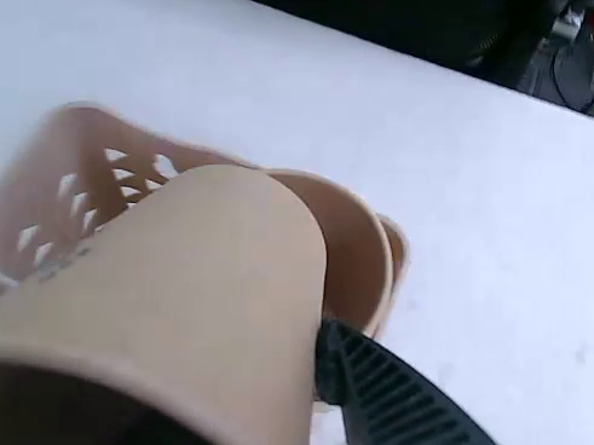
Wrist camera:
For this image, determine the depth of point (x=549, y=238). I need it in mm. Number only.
376
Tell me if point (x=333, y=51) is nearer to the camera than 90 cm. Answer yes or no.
yes
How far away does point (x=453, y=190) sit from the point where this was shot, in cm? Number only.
38.7
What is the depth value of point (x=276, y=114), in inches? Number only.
15.9
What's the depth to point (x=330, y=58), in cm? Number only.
42.6
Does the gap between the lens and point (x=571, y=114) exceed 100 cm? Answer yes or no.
no
